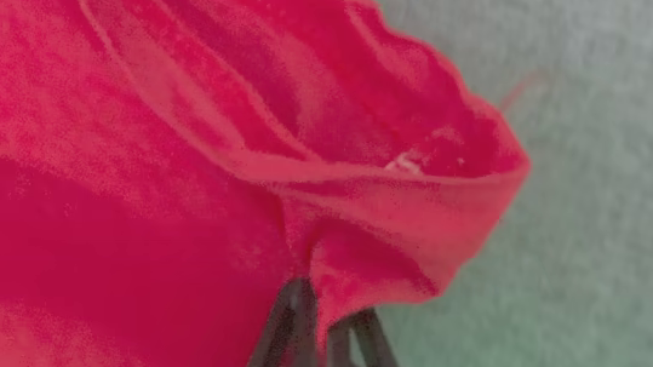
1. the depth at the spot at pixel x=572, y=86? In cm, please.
~12.7 cm.
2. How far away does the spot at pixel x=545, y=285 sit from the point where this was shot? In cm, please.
~12.5 cm.
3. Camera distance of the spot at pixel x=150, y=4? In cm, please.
~11.3 cm.
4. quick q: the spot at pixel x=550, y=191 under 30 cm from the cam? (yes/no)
Yes.
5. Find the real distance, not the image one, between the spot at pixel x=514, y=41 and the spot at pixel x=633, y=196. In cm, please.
~4.0 cm.
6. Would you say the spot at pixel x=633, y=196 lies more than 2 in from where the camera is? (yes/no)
Yes.
